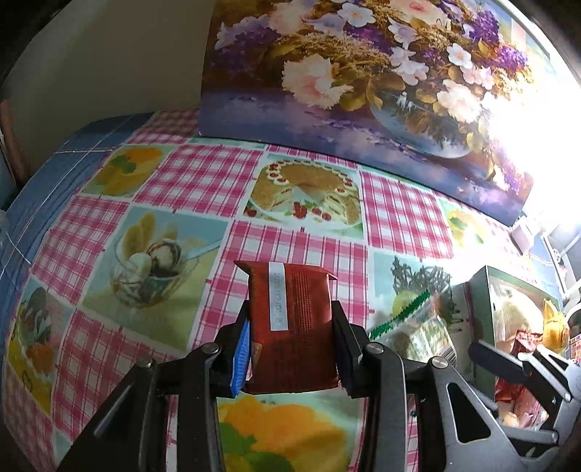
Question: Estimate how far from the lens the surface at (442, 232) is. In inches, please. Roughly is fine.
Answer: Approximately 9 inches.

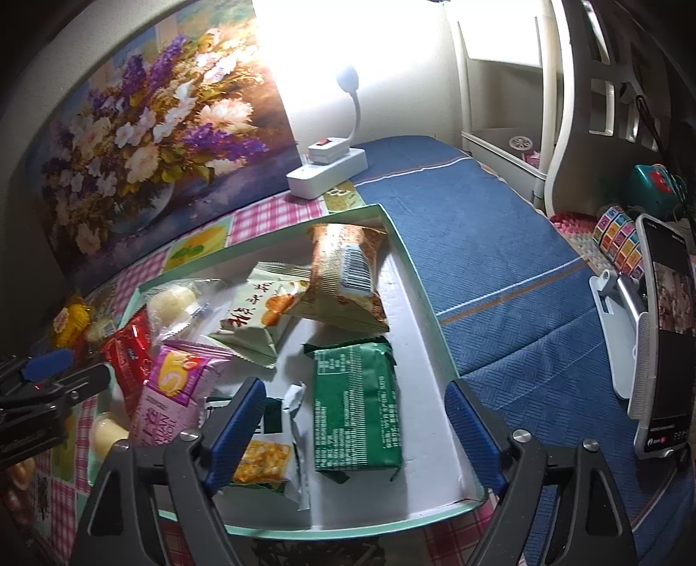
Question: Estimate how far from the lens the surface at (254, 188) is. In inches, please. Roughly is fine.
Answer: Approximately 14 inches.

